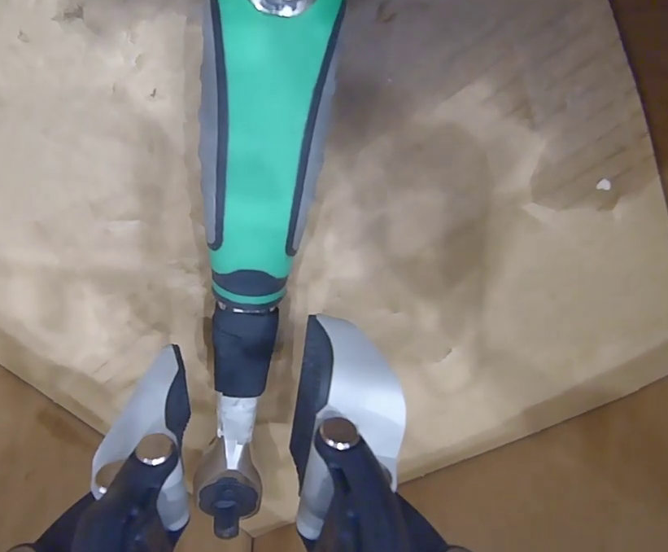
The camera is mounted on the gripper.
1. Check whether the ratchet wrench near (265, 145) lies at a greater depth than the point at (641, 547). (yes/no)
No
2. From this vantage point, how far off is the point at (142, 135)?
4.0 inches
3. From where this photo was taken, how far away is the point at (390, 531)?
2.6 inches
